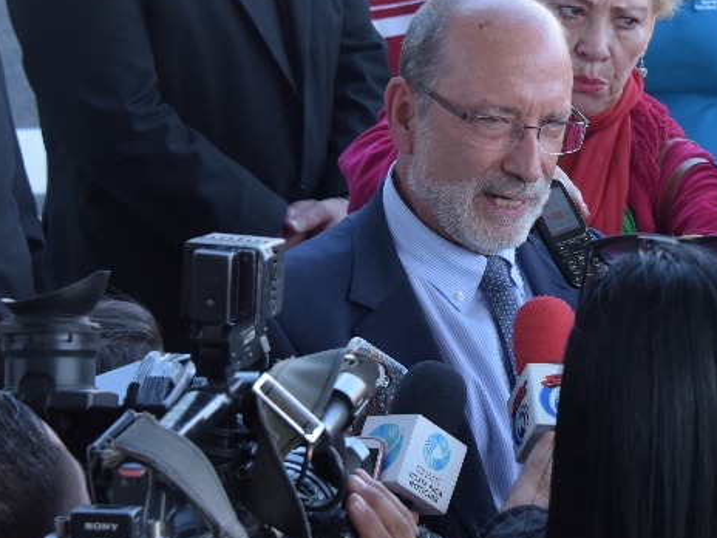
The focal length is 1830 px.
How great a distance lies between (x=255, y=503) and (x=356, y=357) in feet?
1.12

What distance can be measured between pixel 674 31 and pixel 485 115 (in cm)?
132

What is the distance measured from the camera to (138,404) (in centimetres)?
223

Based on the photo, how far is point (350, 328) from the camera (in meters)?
3.18

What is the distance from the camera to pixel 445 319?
323 cm

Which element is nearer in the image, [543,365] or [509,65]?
[543,365]

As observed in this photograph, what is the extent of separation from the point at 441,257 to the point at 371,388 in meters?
0.86

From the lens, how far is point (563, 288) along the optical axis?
3377 millimetres

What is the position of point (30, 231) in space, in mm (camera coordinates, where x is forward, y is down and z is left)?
(4268, -87, 732)

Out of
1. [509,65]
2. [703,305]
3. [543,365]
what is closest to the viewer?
[703,305]

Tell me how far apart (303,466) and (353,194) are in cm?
166

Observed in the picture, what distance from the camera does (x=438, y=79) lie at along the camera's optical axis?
10.8 feet

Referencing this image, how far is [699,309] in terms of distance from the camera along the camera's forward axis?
2156mm

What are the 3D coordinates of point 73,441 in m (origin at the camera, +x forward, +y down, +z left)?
(2.41, 0.22, 0.36)

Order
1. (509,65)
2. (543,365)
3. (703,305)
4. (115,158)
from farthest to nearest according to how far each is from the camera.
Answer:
(115,158) > (509,65) > (543,365) > (703,305)

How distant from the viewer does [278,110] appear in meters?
4.33

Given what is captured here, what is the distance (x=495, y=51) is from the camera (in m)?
3.25

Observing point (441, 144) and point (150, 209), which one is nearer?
point (441, 144)

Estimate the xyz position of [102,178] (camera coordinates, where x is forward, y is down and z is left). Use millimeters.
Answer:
(4138, -200, 556)

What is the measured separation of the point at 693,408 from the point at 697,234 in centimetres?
146

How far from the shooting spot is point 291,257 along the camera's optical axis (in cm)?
330

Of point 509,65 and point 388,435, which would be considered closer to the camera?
point 388,435

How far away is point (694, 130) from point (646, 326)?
2.37 m
